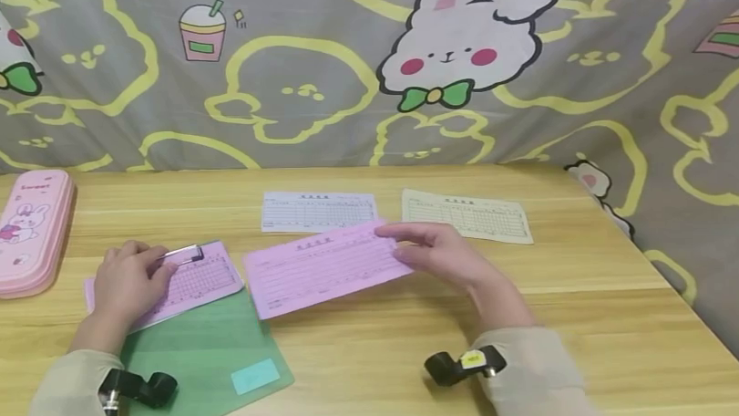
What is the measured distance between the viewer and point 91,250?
1.613ft

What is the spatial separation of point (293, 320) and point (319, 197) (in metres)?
0.220

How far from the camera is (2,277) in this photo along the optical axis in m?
0.399

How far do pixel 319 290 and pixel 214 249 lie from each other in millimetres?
164

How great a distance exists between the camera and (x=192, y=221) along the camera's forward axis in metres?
0.556

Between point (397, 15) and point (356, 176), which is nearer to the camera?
point (397, 15)

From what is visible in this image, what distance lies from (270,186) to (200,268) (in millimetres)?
193

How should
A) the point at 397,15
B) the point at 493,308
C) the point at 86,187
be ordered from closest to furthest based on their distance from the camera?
the point at 493,308 < the point at 397,15 < the point at 86,187

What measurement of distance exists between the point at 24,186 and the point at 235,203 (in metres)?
0.288

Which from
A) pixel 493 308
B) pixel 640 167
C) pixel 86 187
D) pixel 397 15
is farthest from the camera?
pixel 640 167

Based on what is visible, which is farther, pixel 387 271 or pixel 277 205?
pixel 277 205

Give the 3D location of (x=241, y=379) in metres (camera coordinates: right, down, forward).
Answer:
(-0.126, 0.189, 0.408)

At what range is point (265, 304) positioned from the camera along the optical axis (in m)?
0.428

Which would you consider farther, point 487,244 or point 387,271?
point 487,244

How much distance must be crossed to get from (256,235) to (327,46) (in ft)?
0.939

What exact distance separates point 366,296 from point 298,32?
1.186 ft

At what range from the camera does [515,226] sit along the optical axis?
636 mm

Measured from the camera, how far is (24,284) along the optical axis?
0.414 m

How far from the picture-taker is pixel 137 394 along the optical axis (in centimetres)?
35.2

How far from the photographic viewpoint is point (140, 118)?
21.26 inches

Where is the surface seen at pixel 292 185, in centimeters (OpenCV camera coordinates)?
(-11.8, -3.8, 64.3)

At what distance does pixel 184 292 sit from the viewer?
0.465m

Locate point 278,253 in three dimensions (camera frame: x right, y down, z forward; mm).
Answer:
(-102, 57, 467)
